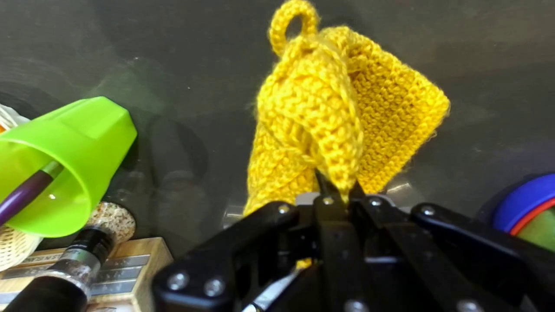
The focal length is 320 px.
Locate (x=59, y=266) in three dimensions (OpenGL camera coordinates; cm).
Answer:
(-20.3, -10.2, -29.5)

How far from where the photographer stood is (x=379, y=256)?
103 millimetres

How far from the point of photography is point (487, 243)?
10.2cm

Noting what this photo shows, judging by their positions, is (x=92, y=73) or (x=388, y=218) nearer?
(x=388, y=218)

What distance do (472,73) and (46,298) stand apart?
417 mm

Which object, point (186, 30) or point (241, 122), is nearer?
point (186, 30)

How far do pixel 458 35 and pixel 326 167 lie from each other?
21.6cm

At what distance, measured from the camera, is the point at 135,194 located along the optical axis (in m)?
0.36

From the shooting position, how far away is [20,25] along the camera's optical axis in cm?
27.8

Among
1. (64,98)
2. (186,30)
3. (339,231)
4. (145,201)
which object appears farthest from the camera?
(145,201)

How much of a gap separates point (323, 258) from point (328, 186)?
59 mm

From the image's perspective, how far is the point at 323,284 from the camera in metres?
0.08

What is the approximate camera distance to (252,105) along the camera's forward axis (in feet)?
1.00

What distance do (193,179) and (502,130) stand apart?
321 millimetres

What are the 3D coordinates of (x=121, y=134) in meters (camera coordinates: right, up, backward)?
(-0.143, 0.020, -0.291)

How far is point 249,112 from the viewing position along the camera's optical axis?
0.31 metres

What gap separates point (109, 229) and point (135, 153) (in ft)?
0.30

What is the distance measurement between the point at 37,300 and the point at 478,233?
32.2cm

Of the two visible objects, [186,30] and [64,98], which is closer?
[186,30]

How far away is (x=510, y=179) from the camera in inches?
13.37

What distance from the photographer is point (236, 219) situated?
37.6 centimetres

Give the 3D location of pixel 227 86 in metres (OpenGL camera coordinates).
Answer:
(-0.047, 0.066, -0.298)

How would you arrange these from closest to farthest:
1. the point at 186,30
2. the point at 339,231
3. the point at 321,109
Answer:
the point at 339,231 → the point at 321,109 → the point at 186,30
